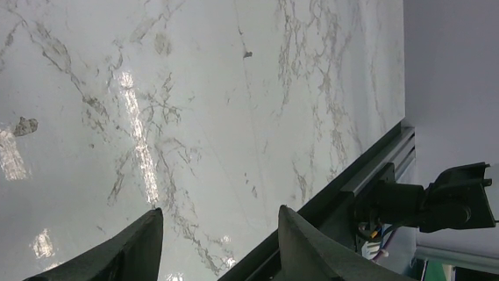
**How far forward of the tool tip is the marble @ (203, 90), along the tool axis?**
4.4 inches

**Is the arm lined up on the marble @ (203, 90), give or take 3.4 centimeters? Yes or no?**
yes

